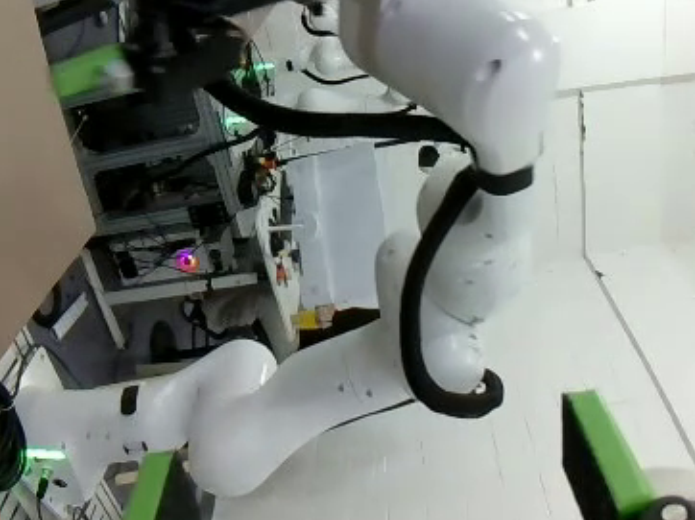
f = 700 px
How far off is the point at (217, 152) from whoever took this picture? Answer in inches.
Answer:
92.8 in.
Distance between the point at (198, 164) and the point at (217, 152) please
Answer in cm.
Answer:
34.0 cm.
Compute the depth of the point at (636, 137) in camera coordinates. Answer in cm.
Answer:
371.6 cm.
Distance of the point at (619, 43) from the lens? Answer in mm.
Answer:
3486 mm.
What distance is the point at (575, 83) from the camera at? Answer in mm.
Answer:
3617 mm.
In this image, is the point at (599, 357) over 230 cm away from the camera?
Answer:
Yes.
